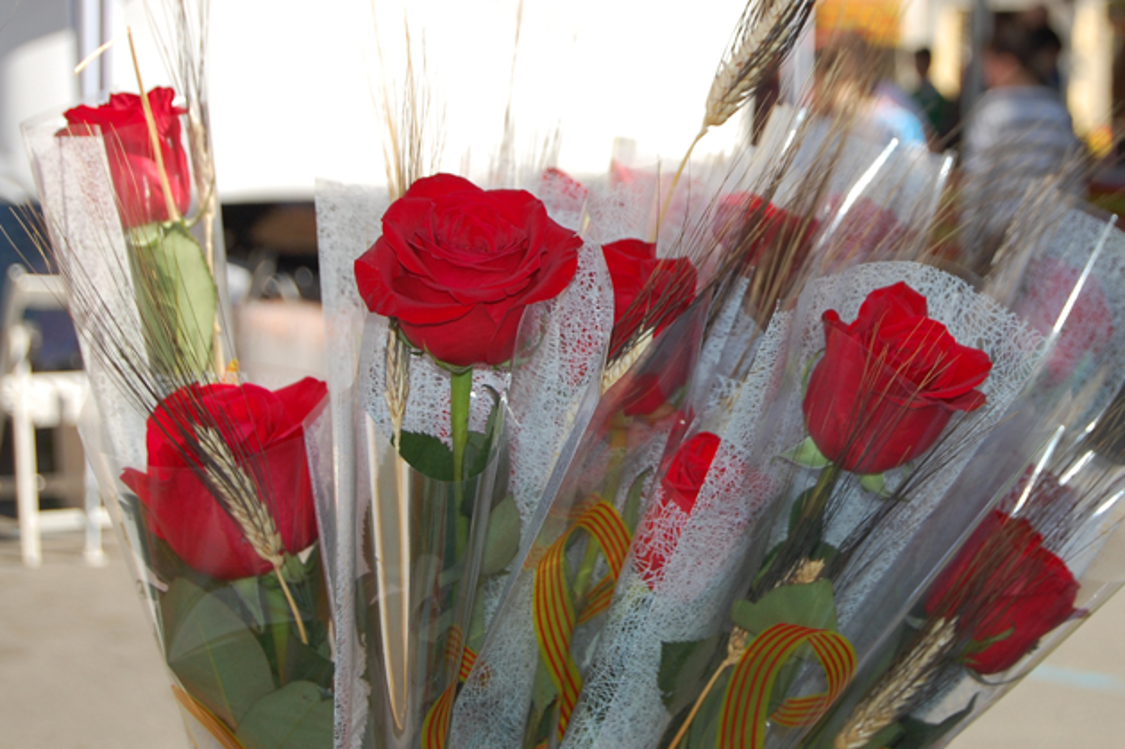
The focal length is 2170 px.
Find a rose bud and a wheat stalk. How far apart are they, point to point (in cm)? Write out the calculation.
Rose bud: at (464, 267), depth ≈ 64.9 cm
Wheat stalk: at (165, 392), depth ≈ 69.7 cm
Offset in the image plane ≈ 10.9 cm
Depth offset = 69.7 − 64.9 = 4.8 cm
Distance = √(offset in the image plane² + depth offset²) = √(10.9² + 4.8²) = 11.9 cm
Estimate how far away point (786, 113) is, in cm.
72.1
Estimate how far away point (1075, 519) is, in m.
0.729
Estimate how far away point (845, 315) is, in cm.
69.7
